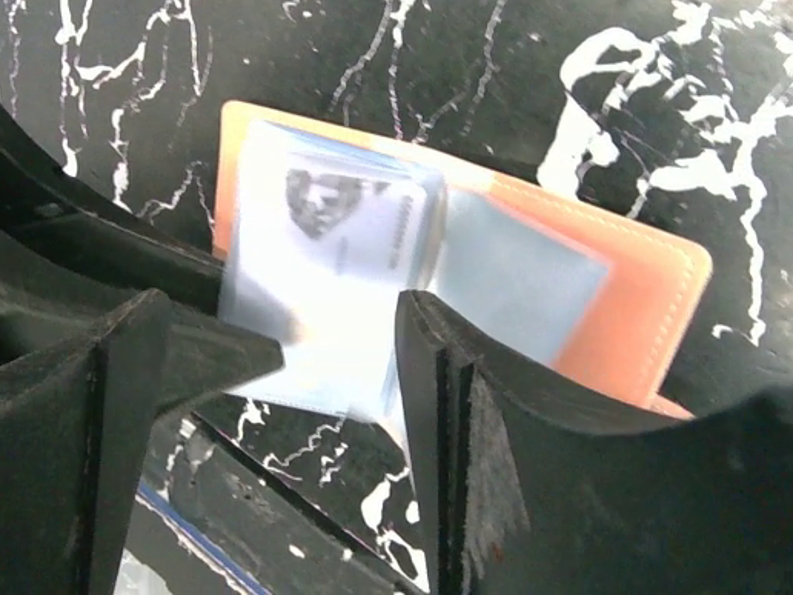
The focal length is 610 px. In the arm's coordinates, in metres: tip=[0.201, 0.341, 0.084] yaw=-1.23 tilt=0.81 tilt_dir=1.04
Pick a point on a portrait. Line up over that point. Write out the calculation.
Portrait: pixel (335, 219)
Spot straight below the gripper: (363, 253)
Error right in the image ≈ -0.007 m
Error up in the image ≈ 0.011 m
Image right, in the arm's axes = (cos(yaw), sin(yaw)) = (cos(-1.23), sin(-1.23)) = (0.334, -0.942)
Image up, in the arm's axes = (-sin(yaw), cos(yaw)) = (0.942, 0.334)
Move = error right · image right + error up · image up = -0.007 · (0.334, -0.942) + 0.011 · (0.942, 0.334) = (0.008, 0.010) m
New position = tip + move = (0.201, 0.341) + (0.008, 0.010) = (0.209, 0.351) m
Distance to move = √(0.008² + 0.010²) = 0.013 m
Lined up before moving (within 0.02 m)? 0.013 < 0.02, so yes
